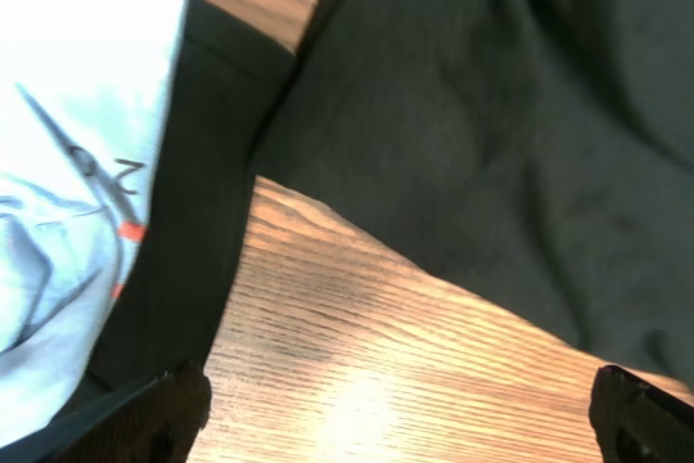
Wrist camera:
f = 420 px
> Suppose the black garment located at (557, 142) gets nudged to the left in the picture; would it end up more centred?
Yes
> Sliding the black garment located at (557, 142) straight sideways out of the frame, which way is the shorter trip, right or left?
Right
